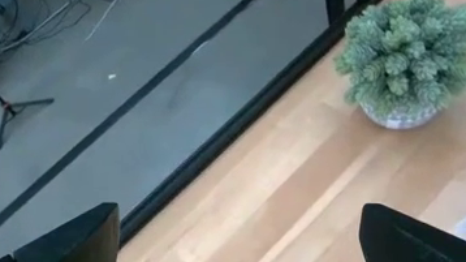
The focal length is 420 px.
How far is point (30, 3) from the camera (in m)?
3.29
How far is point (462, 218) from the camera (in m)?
0.42
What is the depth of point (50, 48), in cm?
274.5
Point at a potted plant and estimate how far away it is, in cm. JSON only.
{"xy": [413, 38], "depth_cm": 41.6}
